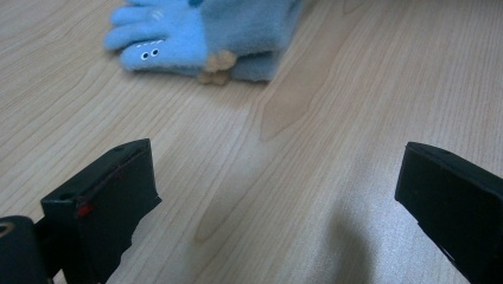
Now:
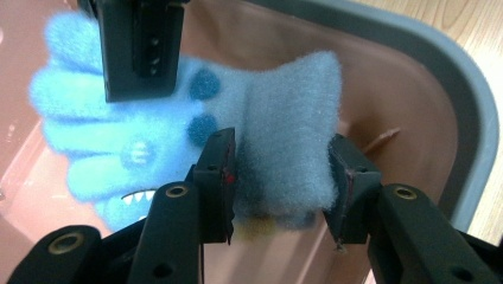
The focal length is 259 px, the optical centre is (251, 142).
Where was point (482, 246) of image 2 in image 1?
on the gripper
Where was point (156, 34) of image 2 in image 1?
moved
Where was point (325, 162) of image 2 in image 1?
moved
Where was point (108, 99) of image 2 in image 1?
moved
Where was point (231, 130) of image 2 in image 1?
moved
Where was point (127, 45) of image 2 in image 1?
moved
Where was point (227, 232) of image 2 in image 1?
on the gripper
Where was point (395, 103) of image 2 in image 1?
out of view
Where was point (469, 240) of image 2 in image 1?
on the gripper
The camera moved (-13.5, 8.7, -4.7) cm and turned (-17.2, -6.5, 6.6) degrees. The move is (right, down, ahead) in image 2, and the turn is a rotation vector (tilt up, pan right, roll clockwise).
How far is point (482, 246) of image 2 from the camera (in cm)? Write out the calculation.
In image 1: it moves with the camera, so can't triangulate
Estimated depth: about 5.8 cm
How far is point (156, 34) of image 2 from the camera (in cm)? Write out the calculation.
In image 1: it moved, so can't triangulate
Estimated depth: about 8.0 cm
